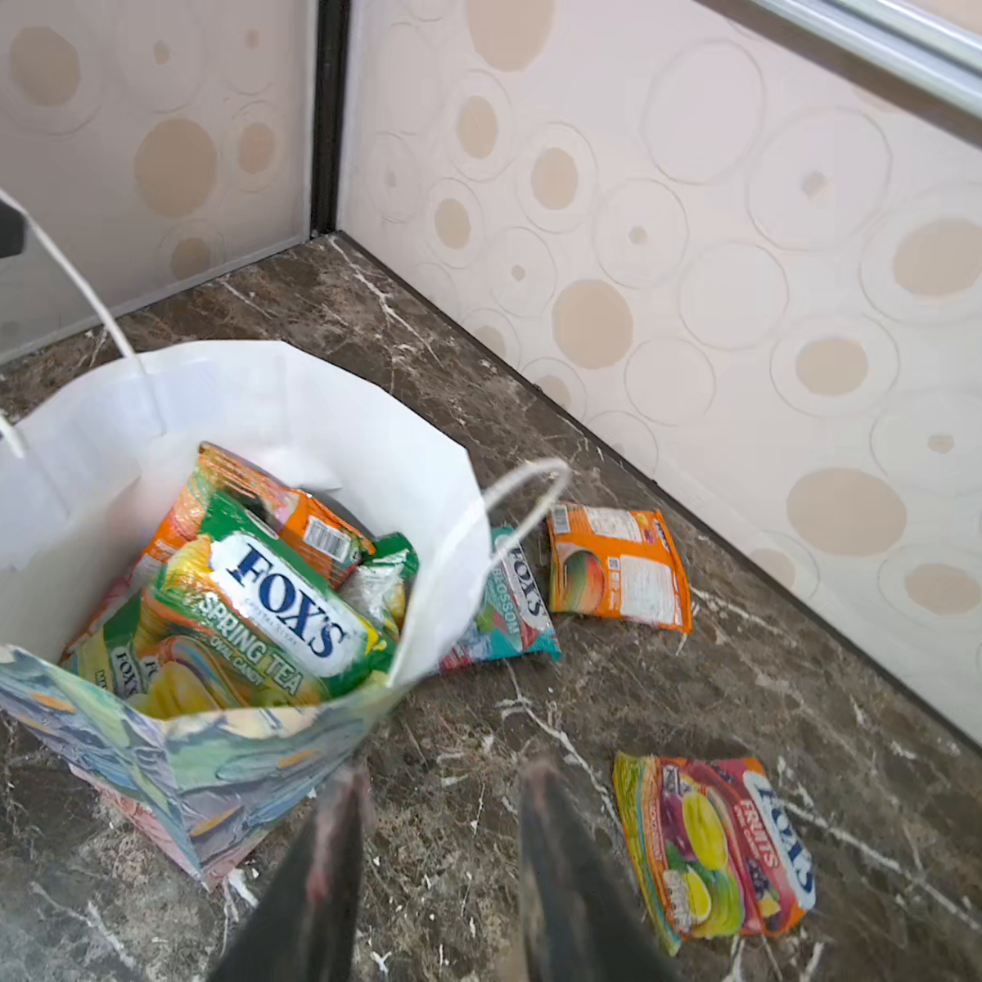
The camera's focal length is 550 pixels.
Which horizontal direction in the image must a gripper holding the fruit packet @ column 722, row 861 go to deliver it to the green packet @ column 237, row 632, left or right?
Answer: Left.
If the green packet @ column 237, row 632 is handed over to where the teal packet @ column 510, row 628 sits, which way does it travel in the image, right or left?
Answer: Right.
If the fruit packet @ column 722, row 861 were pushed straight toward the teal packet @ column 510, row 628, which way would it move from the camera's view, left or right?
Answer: Left.
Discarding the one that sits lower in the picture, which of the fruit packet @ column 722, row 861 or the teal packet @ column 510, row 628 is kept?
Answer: The teal packet.
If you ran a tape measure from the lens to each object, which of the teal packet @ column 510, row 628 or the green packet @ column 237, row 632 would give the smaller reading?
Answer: The green packet.
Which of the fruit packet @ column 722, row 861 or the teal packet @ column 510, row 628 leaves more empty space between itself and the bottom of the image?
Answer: The teal packet.
